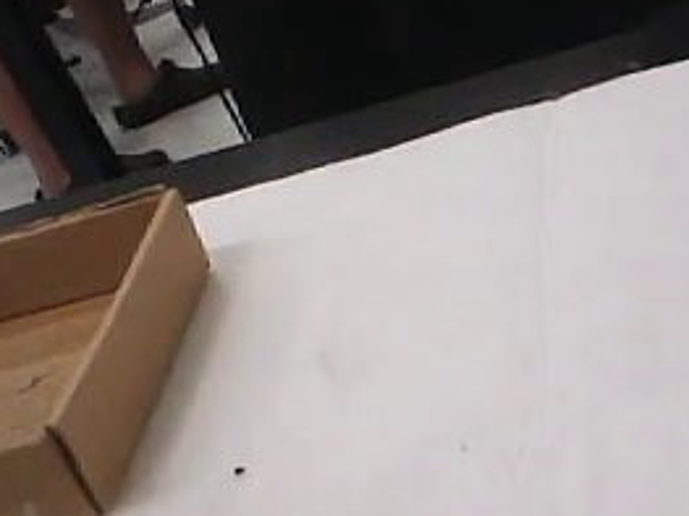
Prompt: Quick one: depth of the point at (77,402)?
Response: That's 43.5 cm.

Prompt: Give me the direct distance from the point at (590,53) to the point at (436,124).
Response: It comes to 7.5 cm.

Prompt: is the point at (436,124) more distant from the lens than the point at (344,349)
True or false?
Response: true

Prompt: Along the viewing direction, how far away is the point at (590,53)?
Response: About 56.8 cm.

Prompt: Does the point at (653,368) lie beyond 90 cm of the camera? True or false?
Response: false

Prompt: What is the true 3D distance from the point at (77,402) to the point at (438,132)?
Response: About 21.1 cm apart.

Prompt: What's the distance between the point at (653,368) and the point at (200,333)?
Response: It comes to 18.8 cm.

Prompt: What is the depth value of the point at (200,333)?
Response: The point at (200,333) sits about 49.8 cm away.

